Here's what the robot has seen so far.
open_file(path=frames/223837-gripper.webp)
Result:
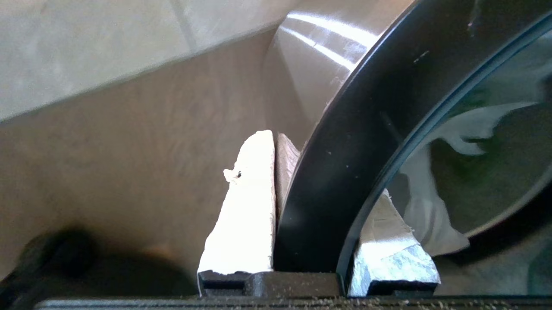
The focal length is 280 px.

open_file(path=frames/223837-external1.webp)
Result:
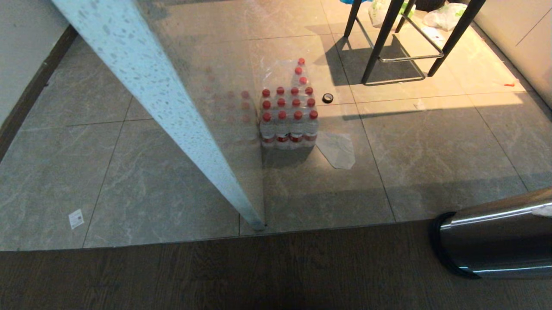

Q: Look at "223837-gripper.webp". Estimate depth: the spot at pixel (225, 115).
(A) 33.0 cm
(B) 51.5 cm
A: B
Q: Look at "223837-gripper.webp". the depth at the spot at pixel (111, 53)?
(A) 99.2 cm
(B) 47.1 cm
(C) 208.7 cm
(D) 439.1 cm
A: B
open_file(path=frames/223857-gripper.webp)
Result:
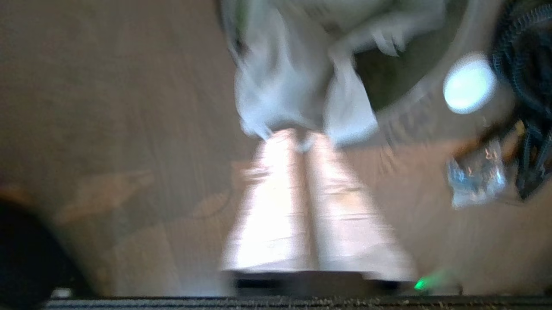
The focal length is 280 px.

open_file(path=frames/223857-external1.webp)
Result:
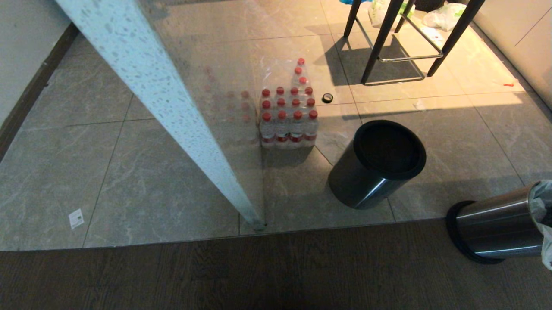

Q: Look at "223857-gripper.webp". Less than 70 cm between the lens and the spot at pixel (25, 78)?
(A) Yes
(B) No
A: A
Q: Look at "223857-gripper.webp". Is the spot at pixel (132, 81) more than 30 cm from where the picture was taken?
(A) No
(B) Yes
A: B
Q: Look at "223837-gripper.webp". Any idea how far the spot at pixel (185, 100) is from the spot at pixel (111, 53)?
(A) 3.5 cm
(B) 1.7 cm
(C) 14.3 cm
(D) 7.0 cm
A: C
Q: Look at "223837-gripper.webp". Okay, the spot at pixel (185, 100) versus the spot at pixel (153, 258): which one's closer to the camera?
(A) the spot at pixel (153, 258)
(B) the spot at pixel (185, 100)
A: B
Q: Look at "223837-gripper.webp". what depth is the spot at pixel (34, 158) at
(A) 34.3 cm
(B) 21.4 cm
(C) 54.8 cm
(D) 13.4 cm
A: C
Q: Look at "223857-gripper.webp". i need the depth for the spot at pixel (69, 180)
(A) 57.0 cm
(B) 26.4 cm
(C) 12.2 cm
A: A
